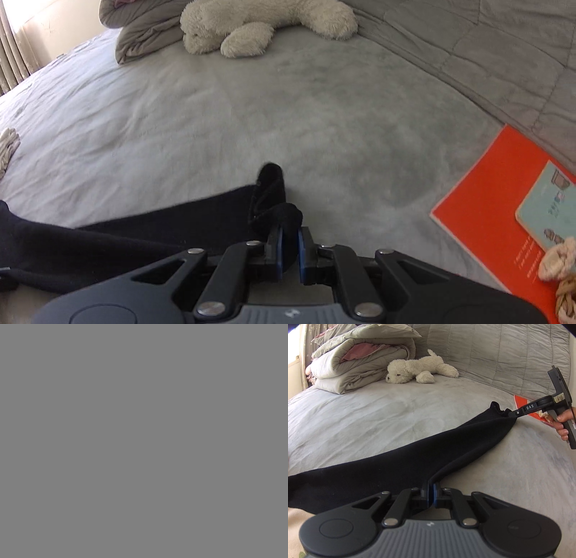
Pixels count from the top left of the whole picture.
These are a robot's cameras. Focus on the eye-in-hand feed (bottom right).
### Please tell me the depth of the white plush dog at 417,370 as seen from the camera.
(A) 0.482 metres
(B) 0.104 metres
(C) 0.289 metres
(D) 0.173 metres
(A)

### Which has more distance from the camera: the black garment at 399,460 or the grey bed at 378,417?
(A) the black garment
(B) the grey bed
(B)

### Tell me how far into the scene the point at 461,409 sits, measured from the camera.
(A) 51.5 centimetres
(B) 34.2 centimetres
(B)

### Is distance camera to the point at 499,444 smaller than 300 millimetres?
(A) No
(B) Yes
(B)

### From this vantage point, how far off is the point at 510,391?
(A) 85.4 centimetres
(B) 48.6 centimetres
(B)

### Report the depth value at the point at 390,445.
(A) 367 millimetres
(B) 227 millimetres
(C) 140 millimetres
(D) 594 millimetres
(B)

